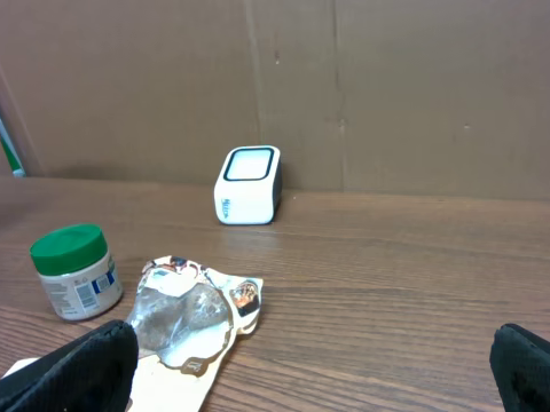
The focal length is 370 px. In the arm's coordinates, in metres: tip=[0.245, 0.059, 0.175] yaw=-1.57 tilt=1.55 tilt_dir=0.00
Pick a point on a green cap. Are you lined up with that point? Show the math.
Green cap: at (71, 247)
Going straight down, the gripper lands: below the image
Gap right in the image ≈ -0.256 m
Gap up in the image ≈ 0.243 m
Image right, in the arm's axes = (cos(yaw), sin(yaw)) = (cos(-1.57), sin(-1.57)) = (0.001, -1.000)
Image up, in the arm's axes = (-sin(yaw), cos(yaw)) = (1.000, 0.001)
Move = gap right · image right + gap up · image up = -0.256 · (0.001, -1.000) + 0.243 · (1.000, 0.001) = (0.243, 0.256) m
Target = tip + move = (0.245, 0.059) + (0.243, 0.256) = (0.488, 0.315) m
Distance to move = √(0.243² + 0.256²) = 0.353 m
Lined up (within 0.02 m)? 0.353 ≥ 0.02, so no
